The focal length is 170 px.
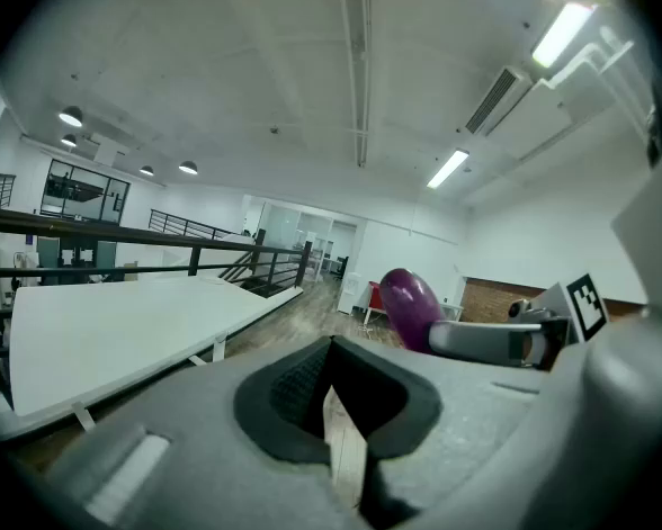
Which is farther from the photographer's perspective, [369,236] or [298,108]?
[369,236]

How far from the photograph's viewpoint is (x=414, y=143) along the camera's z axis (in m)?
2.462

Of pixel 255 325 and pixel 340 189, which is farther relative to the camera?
pixel 340 189

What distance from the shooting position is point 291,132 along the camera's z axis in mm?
3105

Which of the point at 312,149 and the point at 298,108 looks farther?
the point at 312,149

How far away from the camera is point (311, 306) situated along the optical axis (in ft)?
11.164

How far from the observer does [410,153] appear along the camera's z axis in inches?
109.41

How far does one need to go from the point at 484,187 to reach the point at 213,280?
4.691 metres

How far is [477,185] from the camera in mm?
2748

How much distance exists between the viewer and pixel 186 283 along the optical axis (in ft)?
2.934

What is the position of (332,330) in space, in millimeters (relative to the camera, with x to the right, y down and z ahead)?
(26, 1044, 2622)

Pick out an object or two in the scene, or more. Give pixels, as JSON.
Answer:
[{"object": "eggplant", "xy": [408, 307]}]

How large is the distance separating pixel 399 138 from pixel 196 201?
6.517m

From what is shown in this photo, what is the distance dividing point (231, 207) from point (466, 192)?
6.599m

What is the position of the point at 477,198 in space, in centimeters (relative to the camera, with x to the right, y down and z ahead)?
(340.0, -149.6, 301.7)

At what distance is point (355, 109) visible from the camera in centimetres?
200.5

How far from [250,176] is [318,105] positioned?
2.834m

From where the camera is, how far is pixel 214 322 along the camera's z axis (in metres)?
0.650
